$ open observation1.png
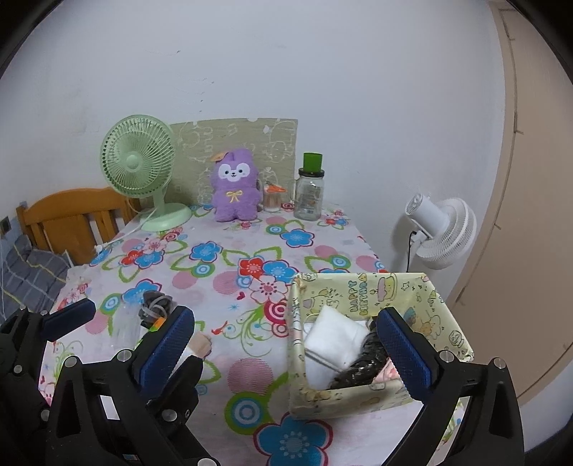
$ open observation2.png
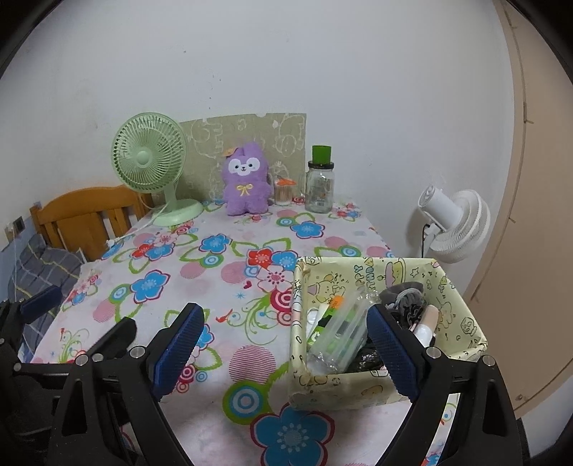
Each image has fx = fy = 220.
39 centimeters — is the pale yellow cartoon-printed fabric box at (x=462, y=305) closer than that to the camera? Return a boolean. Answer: true
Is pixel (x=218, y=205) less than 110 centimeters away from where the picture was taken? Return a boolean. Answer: true
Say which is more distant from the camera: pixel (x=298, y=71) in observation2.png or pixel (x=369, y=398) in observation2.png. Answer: pixel (x=298, y=71) in observation2.png
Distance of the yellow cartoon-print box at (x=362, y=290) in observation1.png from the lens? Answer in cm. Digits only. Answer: 27.8
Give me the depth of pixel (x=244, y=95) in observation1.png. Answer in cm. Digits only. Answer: 54.9
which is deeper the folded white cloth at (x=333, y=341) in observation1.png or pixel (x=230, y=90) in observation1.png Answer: pixel (x=230, y=90) in observation1.png
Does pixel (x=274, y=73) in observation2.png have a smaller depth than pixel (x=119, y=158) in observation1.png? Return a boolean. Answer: false
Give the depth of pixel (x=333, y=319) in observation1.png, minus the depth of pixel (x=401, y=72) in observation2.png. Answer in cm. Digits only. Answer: -23.8
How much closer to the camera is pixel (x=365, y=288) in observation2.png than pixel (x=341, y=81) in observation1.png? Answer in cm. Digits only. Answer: 27.2
